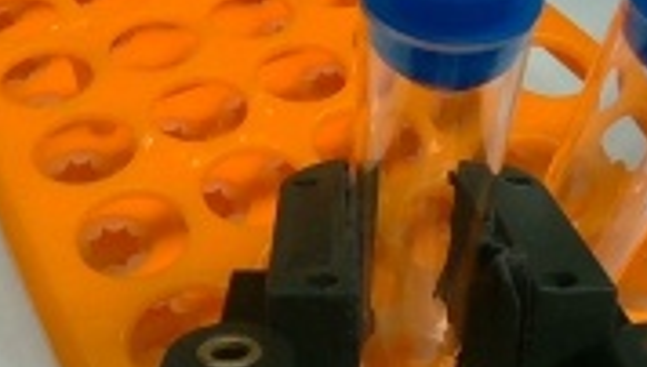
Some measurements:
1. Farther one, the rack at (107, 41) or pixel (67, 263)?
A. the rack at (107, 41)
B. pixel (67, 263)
A. the rack at (107, 41)
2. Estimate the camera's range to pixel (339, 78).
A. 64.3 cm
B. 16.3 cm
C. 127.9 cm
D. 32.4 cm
B. 16.3 cm
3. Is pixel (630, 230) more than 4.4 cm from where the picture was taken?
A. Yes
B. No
A. Yes
